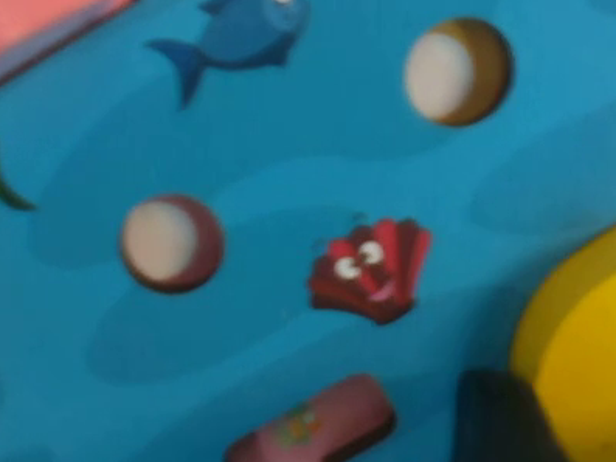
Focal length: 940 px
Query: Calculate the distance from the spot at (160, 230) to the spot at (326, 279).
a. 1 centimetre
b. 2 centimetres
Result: b
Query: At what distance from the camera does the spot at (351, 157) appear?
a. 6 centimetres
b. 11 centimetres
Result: b
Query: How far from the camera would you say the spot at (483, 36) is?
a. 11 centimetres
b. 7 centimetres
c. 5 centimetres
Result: a
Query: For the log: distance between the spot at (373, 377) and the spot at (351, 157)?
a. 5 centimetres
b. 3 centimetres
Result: b
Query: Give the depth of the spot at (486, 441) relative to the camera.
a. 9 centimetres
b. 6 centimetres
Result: a
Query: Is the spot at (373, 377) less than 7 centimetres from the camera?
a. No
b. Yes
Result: a
